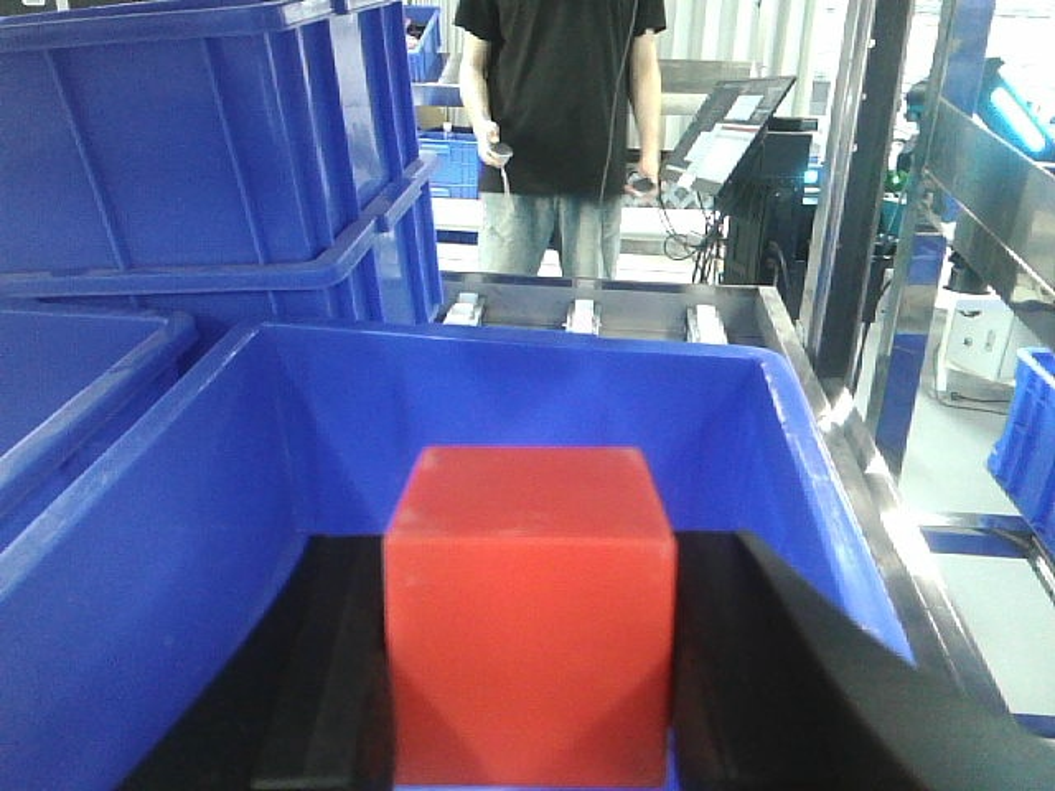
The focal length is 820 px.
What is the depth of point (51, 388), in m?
0.559
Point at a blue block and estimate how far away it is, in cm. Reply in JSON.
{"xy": [294, 429], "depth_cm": 56.3}
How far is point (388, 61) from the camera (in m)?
0.703
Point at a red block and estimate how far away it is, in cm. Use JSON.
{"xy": [533, 556], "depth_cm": 9.8}
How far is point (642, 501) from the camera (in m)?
0.109
